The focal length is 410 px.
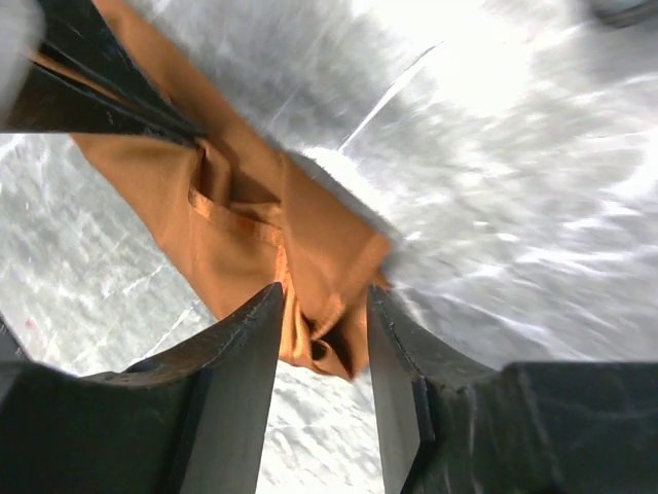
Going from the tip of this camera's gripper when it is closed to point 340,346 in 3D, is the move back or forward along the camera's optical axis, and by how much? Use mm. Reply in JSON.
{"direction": "forward", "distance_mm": 49}

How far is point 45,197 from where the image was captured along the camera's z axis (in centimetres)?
29.3

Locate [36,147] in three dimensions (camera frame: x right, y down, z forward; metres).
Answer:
(-0.215, -0.069, 0.286)

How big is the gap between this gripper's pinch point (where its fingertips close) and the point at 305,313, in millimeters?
43

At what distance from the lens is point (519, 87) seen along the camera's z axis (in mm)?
155

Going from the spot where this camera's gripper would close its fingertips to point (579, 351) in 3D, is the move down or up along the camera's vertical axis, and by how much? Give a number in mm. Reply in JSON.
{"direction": "down", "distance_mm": 26}

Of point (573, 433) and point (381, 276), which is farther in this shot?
point (381, 276)

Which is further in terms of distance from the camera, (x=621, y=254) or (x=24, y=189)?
(x=24, y=189)

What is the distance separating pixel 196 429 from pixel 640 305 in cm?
16.5

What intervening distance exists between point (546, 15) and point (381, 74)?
6.5cm

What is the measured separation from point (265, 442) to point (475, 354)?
145mm

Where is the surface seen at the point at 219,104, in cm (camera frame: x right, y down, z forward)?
(-6.1, -7.3, 21.0)

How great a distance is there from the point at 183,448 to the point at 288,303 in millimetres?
134

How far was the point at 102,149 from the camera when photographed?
24.5cm

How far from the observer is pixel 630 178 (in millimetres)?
146

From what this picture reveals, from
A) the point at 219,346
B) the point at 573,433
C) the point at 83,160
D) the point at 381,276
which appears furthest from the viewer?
the point at 83,160

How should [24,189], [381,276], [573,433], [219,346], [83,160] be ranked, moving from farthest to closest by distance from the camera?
1. [24,189]
2. [83,160]
3. [381,276]
4. [219,346]
5. [573,433]

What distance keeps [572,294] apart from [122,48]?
0.196 meters

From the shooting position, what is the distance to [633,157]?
0.476 ft

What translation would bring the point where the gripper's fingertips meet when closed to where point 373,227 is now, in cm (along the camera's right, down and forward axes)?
(2.3, -2.6, 4.3)

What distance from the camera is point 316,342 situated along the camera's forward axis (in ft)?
0.634

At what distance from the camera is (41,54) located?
0.111 m

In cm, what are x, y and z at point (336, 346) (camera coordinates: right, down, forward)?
(0.0, 4.9, 19.7)

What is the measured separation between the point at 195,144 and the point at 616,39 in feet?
0.605

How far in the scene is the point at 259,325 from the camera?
109 mm

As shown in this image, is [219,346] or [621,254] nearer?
[219,346]

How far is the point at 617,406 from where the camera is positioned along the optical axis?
1.25 inches
